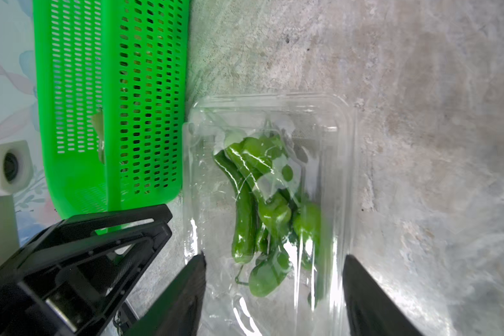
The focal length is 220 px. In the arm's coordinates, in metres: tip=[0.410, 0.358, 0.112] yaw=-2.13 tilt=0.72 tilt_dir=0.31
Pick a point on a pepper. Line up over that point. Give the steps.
Pepper: at (242, 245)
Spot straight below the gripper: (344, 208)
Offset right in the picture: about -0.067 m
Offset up in the picture: about -0.027 m
Picture right, in the arm's axes = (cos(yaw), sin(yaw)) = (cos(-2.13), sin(-2.13)) = (-0.531, -0.848)
Picture up, in the arm's axes = (-sin(yaw), cos(yaw)) = (0.848, -0.531)
Move = offset right * picture right + offset up * picture up = -0.067 * (-0.531, -0.848) + (-0.027) * (0.848, -0.531) = (0.013, 0.071) m
Target = tip + move = (0.410, 0.358) + (0.013, 0.071) = (0.423, 0.429) m
Distance to move = sqrt(0.013^2 + 0.071^2) = 0.072 m
Lined up before the move (within 0.02 m)? 0.072 >= 0.02, so no
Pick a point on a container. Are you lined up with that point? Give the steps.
Container: at (288, 313)
Spot straight below the gripper: (344, 208)
Offset right in the picture: about -0.052 m
Offset up in the picture: about -0.105 m
Picture right, in the arm's axes = (cos(yaw), sin(yaw)) = (cos(-2.13), sin(-2.13)) = (-0.531, -0.848)
Picture up, in the arm's axes = (-sin(yaw), cos(yaw)) = (0.848, -0.531)
Move = offset right * picture right + offset up * picture up = -0.052 * (-0.531, -0.848) + (-0.105) * (0.848, -0.531) = (-0.061, 0.100) m
Target = tip + move = (0.410, 0.358) + (-0.061, 0.100) = (0.349, 0.458) m
Distance to move = sqrt((-0.061)^2 + 0.100^2) = 0.117 m
Lined up (within 0.02 m)? 0.117 >= 0.02, so no
